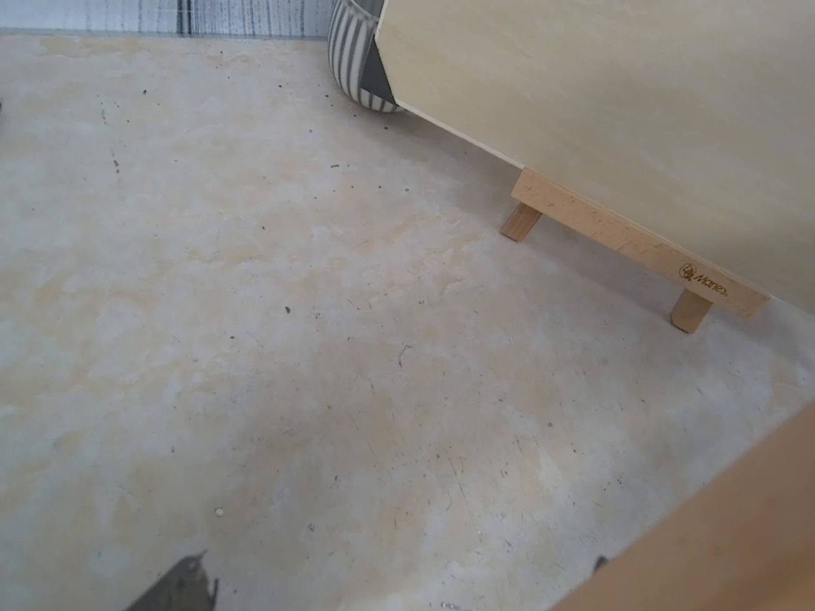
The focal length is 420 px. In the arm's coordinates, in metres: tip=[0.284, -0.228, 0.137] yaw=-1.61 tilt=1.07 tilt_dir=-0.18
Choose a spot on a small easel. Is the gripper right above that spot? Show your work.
Small easel: pixel (639, 246)
Going straight down, the gripper lands at: (327, 601)
Error right in the image ≈ 0.202 m
Error up in the image ≈ 0.202 m
Image right, in the arm's axes = (cos(yaw), sin(yaw)) = (cos(-1.61), sin(-1.61)) = (-0.039, -0.999)
Image up, in the arm's axes = (-sin(yaw), cos(yaw)) = (0.999, -0.039)
Move = error right × image right + error up × image up = 0.202 × (-0.039, -0.999) + 0.202 × (0.999, -0.039) = (0.194, -0.210) m
Target = tip + move = (0.284, -0.228) + (0.194, -0.210) = (0.478, -0.438) m
Length of the move = √(0.194² + (-0.210)²) = 0.286 m
Lined up (within 0.02 m)? 0.286 ≥ 0.02, so no
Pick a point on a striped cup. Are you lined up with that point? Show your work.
Striped cup: pixel (354, 46)
Going straight down, the gripper lands at: (327, 601)
Error right in the image ≈ -0.012 m (measured in the arm's xy plane; from this camera angle, the point appears right of the landing spot)
Error up in the image ≈ 0.349 m
Image right, in the arm's axes = (cos(yaw), sin(yaw)) = (cos(-1.61), sin(-1.61)) = (-0.039, -0.999)
Image up, in the arm's axes = (-sin(yaw), cos(yaw)) = (0.999, -0.039)
Move = error right × image right + error up × image up = -0.012 × (-0.039, -0.999) + 0.349 × (0.999, -0.039) = (0.349, -0.002) m
Target = tip + move = (0.284, -0.228) + (0.349, -0.002) = (0.633, -0.230) m
Length of the move = √(0.349² + (-0.002)²) = 0.349 m
Lined up (within 0.02 m)? 0.349 ≥ 0.02, so no
